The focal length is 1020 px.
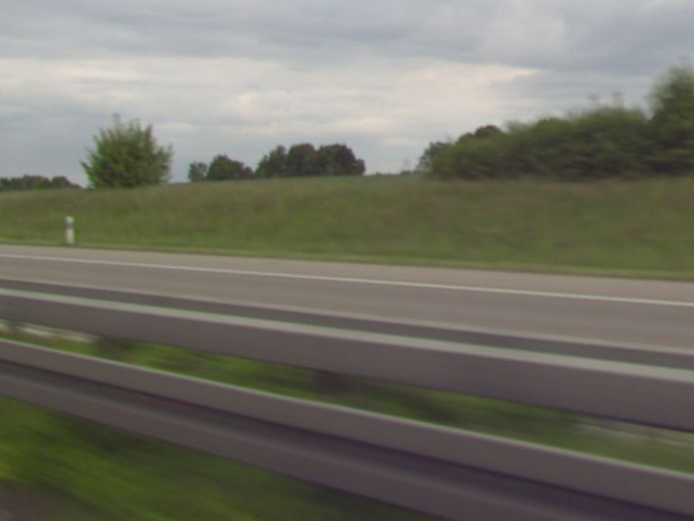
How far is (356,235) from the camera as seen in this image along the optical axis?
33.2 meters

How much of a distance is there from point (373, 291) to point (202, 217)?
24822 mm

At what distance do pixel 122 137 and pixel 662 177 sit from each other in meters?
36.0

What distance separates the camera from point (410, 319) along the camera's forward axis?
15.2m

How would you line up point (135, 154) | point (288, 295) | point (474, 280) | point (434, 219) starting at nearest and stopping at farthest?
1. point (288, 295)
2. point (474, 280)
3. point (434, 219)
4. point (135, 154)

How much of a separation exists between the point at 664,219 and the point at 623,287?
372 inches

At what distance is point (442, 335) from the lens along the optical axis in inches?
526

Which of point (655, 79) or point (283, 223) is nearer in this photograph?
point (655, 79)

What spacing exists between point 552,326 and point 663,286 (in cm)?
600

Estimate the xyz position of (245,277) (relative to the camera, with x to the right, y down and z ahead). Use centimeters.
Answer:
(-226, 36, 2417)

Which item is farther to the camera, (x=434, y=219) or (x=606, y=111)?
(x=606, y=111)

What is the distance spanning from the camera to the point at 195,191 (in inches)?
2061

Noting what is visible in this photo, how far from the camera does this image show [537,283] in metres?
20.3

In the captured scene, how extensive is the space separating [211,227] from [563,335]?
28.9m

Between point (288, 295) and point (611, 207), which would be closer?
point (288, 295)

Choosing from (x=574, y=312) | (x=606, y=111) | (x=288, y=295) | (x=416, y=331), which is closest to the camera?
(x=416, y=331)

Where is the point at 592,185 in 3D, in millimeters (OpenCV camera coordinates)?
(8671, -2569, 35420)

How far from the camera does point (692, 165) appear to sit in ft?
108

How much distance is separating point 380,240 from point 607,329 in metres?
18.8

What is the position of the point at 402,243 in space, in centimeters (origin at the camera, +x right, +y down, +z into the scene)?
(170, -50, 3092)

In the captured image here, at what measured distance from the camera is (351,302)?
17801 millimetres

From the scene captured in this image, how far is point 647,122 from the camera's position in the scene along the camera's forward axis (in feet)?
114

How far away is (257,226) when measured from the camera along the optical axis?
126 feet
